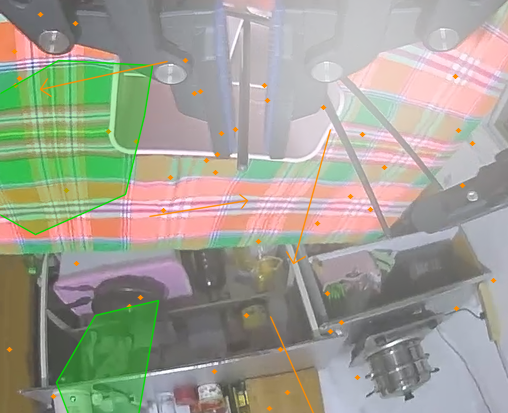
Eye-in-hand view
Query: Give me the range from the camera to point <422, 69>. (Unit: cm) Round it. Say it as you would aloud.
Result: Forty centimetres.
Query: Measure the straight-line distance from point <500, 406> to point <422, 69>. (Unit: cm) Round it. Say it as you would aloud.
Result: One hundred fifty-one centimetres.
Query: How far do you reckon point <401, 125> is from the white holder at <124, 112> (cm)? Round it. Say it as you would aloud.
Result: Thirty-six centimetres.
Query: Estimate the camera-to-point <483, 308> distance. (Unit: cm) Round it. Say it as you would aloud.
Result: One hundred twenty-eight centimetres.
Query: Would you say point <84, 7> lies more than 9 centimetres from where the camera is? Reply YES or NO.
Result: NO.
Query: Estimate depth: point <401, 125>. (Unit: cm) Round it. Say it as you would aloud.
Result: Forty-seven centimetres.
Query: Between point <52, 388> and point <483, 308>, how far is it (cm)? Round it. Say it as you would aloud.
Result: One hundred sixty-six centimetres.
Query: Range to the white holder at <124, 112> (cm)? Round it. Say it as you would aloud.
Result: Twenty-four centimetres.
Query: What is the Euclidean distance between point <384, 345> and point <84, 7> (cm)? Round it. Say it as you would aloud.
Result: One hundred thirty-eight centimetres.
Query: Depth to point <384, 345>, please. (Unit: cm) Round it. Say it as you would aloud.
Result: One hundred twenty-four centimetres.
